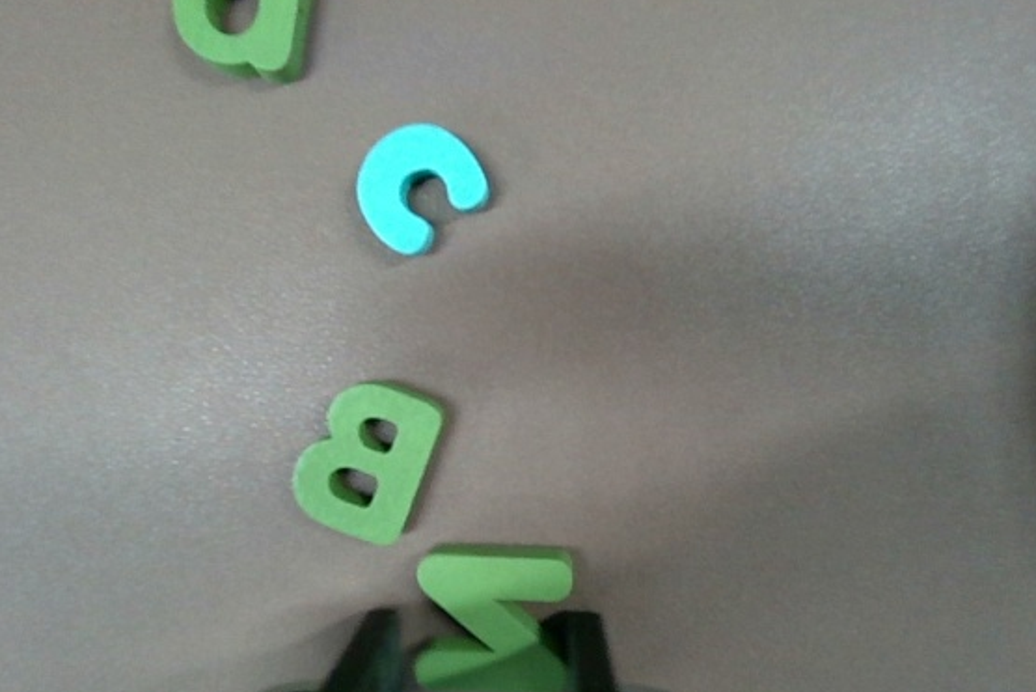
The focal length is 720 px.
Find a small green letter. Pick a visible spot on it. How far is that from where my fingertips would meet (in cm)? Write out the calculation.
Where the fingertips would meet: at (482, 672), depth ≈ 16.4 cm
Small green letter: at (375, 517), depth ≈ 14.6 cm
Forward = object depth - fingertip depth = 14.6 - 16.4 = -1.8 cm
Right of the fingertips ≈ -2.0 cm
Down from the fingertips ≈ -3.8 cm
Distance = √(forward² + right² + down²) = √((-1.8)² + (-2.0)² + (-3.8)²) = 4.7 cm
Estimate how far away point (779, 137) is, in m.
0.15
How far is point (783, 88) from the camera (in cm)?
14.7
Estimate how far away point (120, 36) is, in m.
0.14
